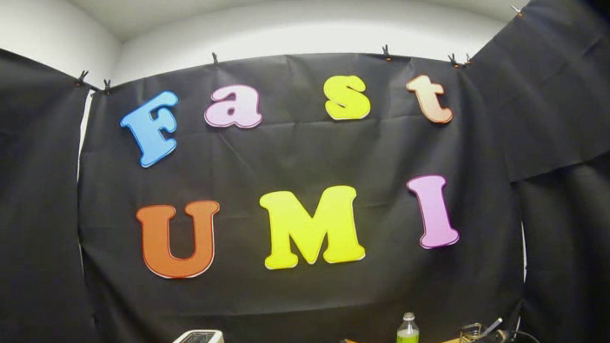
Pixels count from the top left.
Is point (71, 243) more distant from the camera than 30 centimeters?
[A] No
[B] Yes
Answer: [B]
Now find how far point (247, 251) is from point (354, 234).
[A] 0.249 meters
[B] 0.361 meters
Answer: [B]
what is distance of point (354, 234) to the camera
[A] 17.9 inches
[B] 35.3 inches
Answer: [B]
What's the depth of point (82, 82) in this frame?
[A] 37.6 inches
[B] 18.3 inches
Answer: [A]
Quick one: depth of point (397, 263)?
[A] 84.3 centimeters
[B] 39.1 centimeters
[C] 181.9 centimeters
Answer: [A]
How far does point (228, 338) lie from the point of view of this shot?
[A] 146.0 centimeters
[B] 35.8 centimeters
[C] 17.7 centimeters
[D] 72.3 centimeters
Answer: [D]
